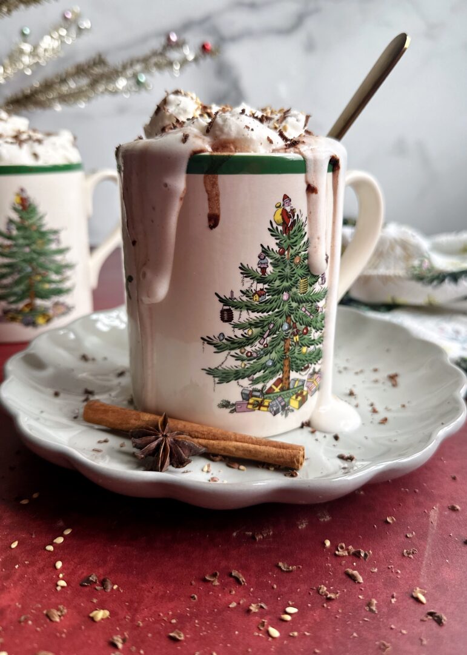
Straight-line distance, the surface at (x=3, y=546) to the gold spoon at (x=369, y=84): 7.5 in.
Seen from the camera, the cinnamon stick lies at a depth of 11.3 in.
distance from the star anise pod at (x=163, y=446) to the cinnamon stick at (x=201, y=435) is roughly 0.7 in
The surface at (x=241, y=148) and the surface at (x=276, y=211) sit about 0.9 in from each other.
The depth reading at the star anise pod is 10.7 in.
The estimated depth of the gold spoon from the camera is 11.6 in.
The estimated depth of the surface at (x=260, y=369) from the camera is 11.3 in.
